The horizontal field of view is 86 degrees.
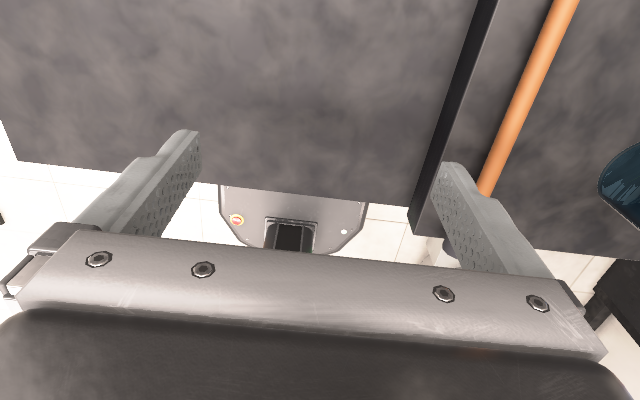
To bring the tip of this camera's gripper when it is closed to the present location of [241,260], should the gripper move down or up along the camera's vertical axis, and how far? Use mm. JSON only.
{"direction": "down", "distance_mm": 29}

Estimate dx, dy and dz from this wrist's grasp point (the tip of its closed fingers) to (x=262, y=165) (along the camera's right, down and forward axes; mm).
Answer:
(-65, -22, 225)

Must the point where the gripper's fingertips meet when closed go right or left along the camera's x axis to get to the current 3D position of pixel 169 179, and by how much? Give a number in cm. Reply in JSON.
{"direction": "left", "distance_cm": 5.4}

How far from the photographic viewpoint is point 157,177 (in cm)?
12.0

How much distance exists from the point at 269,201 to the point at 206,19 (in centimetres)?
85.5

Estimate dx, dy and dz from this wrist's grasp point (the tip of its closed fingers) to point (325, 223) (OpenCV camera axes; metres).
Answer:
(0.019, 0.098, 1.027)

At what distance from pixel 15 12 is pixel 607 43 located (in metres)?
0.50

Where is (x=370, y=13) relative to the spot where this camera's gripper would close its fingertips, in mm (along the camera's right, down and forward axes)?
(44, -147, 138)

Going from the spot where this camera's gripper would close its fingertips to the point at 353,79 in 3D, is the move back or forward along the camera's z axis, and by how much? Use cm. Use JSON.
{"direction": "forward", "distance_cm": 17.0}

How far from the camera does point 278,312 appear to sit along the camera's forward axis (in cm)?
6.4

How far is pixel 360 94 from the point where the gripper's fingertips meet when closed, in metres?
0.20

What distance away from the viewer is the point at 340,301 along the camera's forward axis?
0.07m

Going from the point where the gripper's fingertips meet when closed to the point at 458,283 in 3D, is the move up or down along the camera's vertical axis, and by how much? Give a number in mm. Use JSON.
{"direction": "down", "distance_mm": 35}

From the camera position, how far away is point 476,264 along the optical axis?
0.392ft

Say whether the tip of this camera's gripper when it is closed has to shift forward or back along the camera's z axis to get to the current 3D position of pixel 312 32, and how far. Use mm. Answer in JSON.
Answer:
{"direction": "forward", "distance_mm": 148}

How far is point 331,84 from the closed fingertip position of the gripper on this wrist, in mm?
199

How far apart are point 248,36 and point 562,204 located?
14.05 inches

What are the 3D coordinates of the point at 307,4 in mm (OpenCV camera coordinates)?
(-11, -169, 299)

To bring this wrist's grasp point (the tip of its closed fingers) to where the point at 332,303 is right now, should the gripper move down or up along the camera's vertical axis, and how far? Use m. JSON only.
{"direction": "down", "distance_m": 0.037}

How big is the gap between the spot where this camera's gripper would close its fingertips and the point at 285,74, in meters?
0.20
